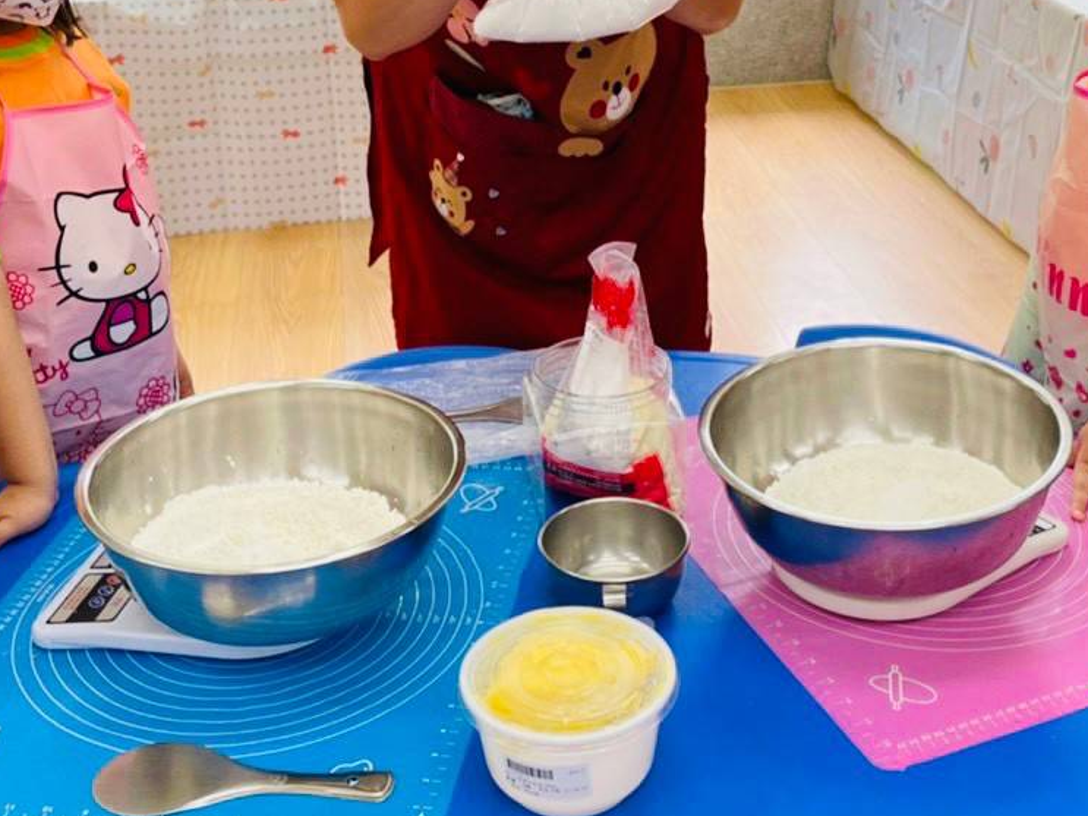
From the camera's point of view, is pixel <30, 744> more than 90 centimetres away? Yes or no? yes
What's the depth to the pink silicone baking mat located at <1009, 630> (centimeters)? Round it. Spell it out. one hundred thirty-three centimetres
The kitchen scale located at <122, 620> is how far from the blue silicone baking mat located at <235, 706> (centimeters)? Round it. Spell it out. eleven centimetres
